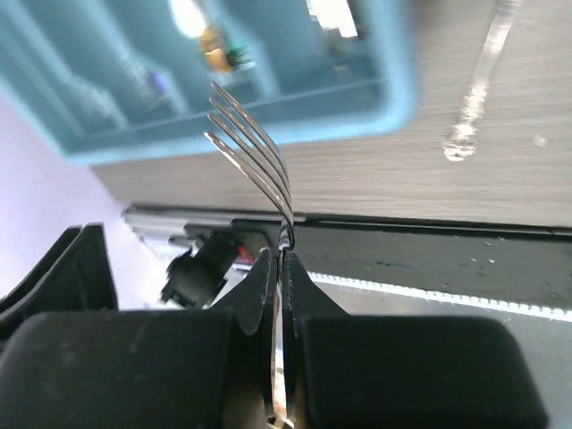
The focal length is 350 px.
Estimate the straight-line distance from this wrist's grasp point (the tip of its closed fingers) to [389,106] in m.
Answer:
0.14

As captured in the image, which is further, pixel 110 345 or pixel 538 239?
pixel 538 239

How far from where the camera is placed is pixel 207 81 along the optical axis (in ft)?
1.27

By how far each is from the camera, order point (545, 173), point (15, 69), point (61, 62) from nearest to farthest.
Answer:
point (545, 173)
point (61, 62)
point (15, 69)

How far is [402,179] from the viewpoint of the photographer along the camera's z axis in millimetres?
379

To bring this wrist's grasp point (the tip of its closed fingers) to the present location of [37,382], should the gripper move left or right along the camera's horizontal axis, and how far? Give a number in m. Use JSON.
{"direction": "left", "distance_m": 0.019}

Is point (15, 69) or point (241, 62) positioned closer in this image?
point (241, 62)

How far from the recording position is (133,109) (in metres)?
0.45

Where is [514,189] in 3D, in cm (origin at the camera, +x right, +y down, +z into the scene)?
(21.5, -2.4, 32.8)

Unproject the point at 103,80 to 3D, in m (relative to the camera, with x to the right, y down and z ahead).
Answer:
(-0.222, -0.160, 0.417)

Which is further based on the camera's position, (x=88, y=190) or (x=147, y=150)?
(x=88, y=190)

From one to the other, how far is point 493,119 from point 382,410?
0.33 m

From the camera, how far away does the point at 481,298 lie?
1.458ft

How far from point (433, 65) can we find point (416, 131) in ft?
0.21

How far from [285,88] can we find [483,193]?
0.22 m

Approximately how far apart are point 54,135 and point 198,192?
21.8cm

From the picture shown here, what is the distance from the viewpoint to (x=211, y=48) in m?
0.35

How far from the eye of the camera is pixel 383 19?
19.5cm

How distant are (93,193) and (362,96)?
2.179 ft

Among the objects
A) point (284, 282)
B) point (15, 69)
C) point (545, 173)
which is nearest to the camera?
point (284, 282)

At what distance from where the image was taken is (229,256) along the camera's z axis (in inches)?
23.53

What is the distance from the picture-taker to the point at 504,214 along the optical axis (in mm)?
352

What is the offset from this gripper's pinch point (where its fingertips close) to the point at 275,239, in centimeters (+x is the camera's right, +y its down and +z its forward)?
(-1.6, 2.2, 41.5)

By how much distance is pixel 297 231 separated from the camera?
1.730 ft

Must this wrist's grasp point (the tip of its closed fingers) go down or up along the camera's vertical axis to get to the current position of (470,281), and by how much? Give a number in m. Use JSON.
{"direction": "down", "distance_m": 0.065}

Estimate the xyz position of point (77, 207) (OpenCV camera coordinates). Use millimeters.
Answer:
(-428, -13, 708)

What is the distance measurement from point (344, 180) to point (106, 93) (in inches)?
12.12
